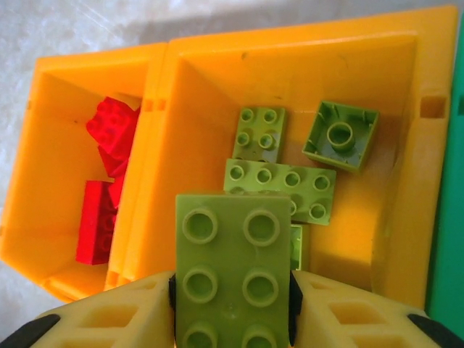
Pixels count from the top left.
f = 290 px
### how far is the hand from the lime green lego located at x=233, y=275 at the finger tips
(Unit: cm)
Approximately 1.7cm.

